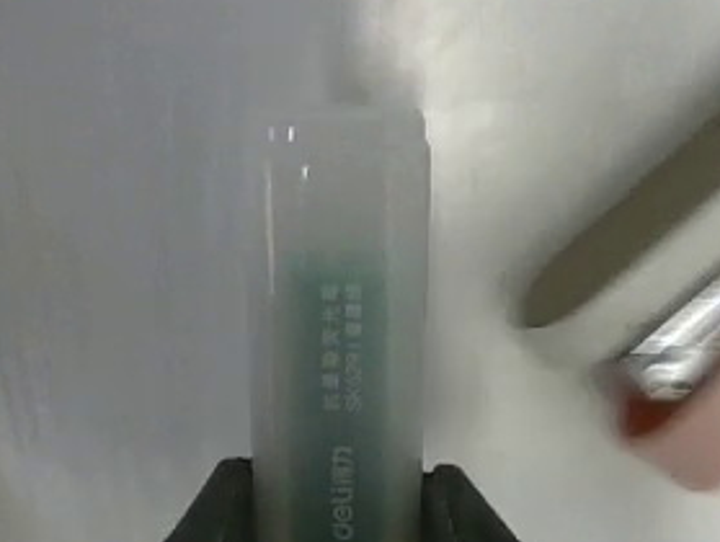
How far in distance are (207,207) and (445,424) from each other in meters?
0.054

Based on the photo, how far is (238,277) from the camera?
6.41 inches

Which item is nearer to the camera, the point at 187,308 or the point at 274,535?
the point at 274,535

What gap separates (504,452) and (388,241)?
5.6 centimetres

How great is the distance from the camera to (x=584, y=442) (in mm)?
174

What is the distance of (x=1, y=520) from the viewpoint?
0.562 ft

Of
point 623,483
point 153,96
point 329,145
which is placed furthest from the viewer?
point 623,483

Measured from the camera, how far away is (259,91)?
0.156 metres

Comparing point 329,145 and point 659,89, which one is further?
point 659,89

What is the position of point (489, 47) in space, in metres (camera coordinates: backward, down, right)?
(-0.156, -0.034, 0.019)

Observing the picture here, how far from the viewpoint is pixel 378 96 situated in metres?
0.157

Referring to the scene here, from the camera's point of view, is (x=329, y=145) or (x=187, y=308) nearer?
(x=329, y=145)

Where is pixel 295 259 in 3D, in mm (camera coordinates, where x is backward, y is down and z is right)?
(-135, -1, -9)

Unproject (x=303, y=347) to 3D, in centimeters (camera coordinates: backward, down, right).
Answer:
(-13.5, 1.0, -0.8)

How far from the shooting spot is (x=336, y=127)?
134mm

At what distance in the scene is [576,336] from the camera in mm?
147

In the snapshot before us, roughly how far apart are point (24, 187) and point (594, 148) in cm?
8.9

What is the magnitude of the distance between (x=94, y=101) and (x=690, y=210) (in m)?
0.089

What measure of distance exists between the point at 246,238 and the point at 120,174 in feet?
0.071

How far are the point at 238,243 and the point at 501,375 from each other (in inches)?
1.92

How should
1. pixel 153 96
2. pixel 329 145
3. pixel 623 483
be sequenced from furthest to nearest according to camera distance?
1. pixel 623 483
2. pixel 153 96
3. pixel 329 145

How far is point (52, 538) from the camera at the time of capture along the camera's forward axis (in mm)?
173

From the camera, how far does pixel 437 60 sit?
0.512 feet
